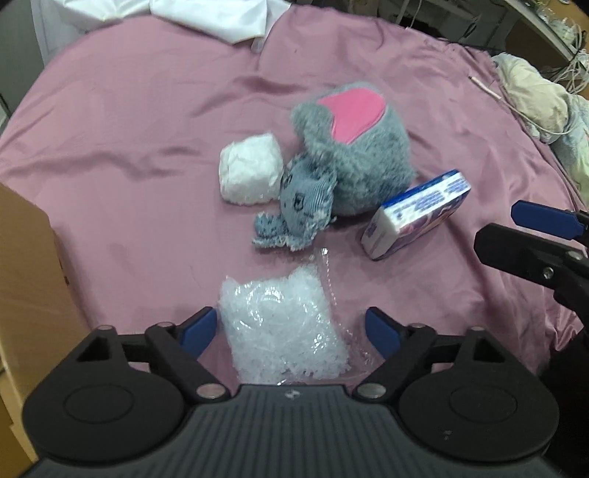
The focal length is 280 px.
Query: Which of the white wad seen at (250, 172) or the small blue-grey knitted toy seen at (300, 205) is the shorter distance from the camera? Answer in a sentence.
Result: The small blue-grey knitted toy is closest.
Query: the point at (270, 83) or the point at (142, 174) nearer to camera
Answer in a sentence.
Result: The point at (142, 174) is nearer the lens.
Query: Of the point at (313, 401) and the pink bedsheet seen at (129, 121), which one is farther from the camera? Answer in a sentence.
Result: The pink bedsheet seen at (129, 121) is further.
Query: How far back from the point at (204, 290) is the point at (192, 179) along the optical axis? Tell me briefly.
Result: Estimated 2.7 centimetres.
